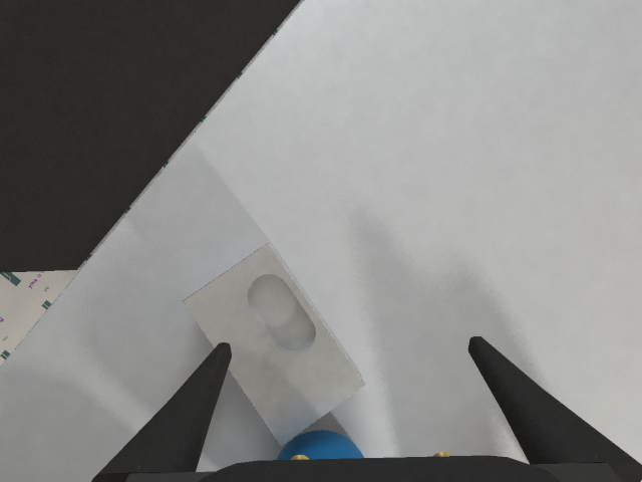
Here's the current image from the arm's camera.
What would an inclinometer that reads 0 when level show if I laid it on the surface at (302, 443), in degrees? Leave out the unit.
83
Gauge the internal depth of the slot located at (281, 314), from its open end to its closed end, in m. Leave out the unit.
0.011
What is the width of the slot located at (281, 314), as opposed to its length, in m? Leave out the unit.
0.031
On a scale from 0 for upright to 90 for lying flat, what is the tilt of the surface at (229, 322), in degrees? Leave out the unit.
90
